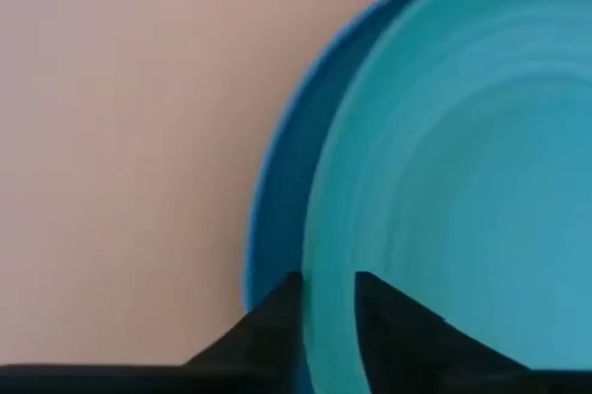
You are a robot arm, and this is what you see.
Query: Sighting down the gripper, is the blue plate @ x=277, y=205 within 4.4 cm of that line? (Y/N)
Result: Y
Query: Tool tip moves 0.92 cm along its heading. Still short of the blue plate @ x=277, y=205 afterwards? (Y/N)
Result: Y
